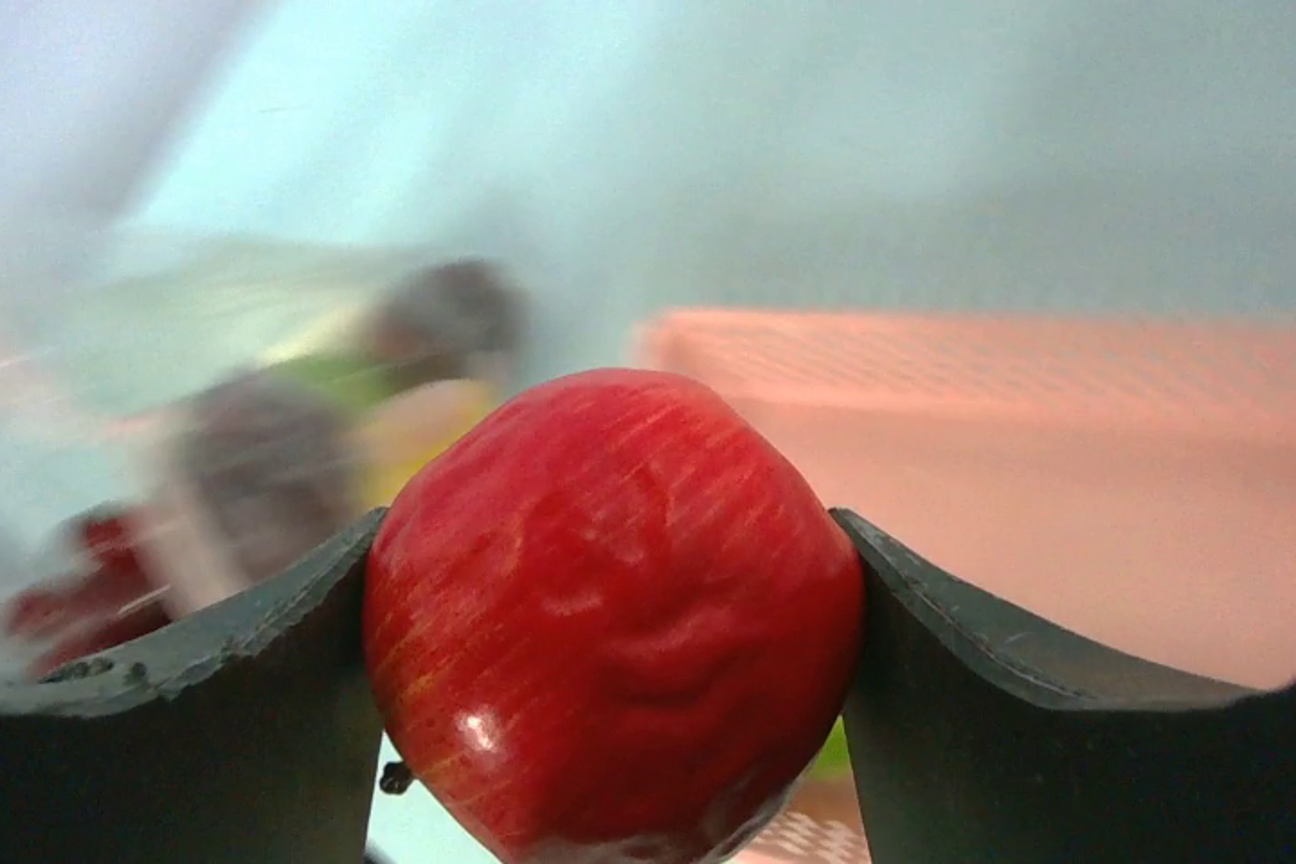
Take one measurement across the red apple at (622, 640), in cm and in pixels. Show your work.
Actual size ≈ 6.6 cm
Opposite edges: (439, 457), (783, 801)
Size in pixels = √((783 − 439)² + (801 − 457)²) = 486 px
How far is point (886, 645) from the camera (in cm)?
10.6
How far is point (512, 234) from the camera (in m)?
0.510
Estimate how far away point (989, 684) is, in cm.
7.6
